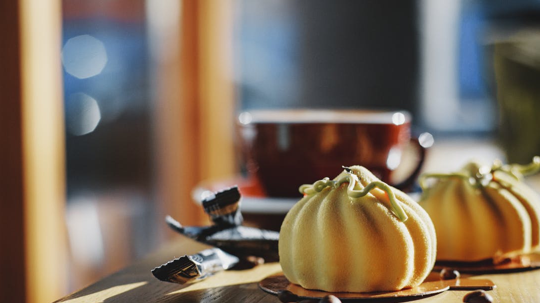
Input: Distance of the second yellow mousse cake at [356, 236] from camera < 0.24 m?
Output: No
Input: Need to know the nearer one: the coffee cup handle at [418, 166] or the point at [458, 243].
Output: The point at [458, 243]
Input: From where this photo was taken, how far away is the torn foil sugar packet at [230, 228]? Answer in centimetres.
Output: 52.9 cm
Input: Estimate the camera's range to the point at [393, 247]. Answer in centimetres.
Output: 42.9 cm
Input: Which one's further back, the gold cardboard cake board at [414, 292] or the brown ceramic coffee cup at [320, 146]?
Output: The brown ceramic coffee cup
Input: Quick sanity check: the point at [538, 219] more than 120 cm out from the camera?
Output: No
